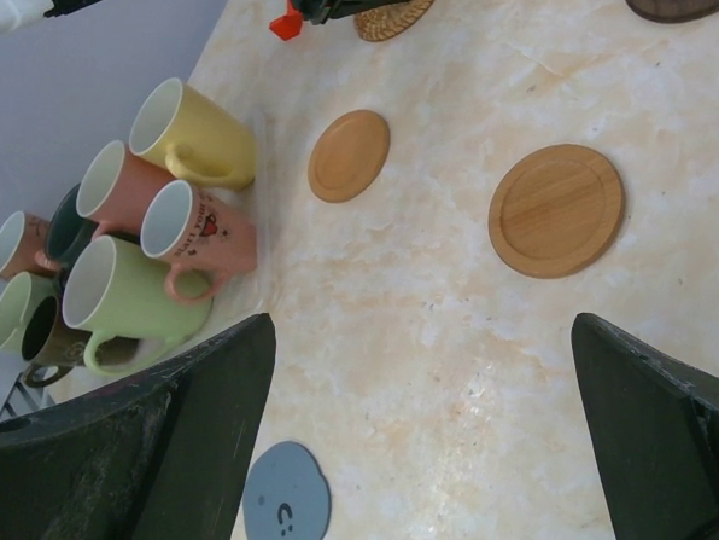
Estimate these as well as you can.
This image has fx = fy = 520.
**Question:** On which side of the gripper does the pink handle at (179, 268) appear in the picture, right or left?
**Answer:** left

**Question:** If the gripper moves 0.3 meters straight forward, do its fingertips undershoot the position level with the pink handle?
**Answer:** no

